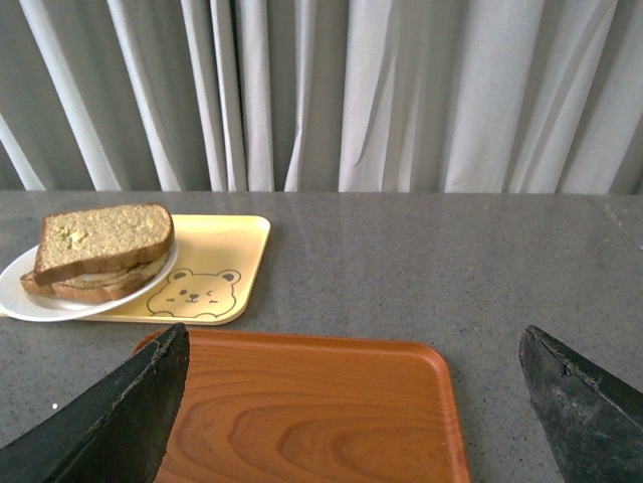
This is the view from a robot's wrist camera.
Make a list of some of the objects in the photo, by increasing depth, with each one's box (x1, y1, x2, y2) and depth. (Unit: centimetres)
brown wooden tray: [156, 329, 470, 483]; 35.0 cm
sandwich: [20, 203, 174, 303]; 44.1 cm
white plate: [0, 240, 178, 322]; 44.9 cm
yellow bear tray: [85, 215, 270, 326]; 50.6 cm
white curtain: [0, 0, 643, 194]; 62.0 cm

